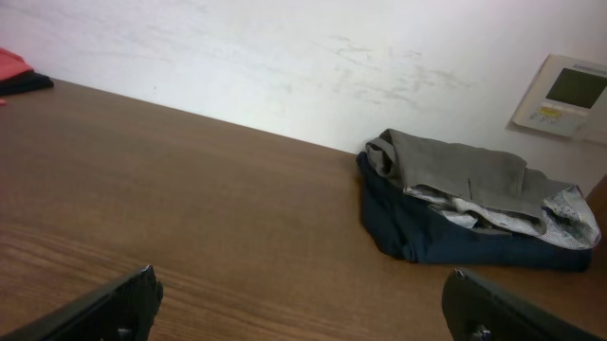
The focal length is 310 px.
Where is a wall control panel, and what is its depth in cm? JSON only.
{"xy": [566, 92], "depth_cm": 51.7}
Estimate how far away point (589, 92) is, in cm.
51.3
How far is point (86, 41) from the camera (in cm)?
59.0
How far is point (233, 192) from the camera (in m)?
0.427
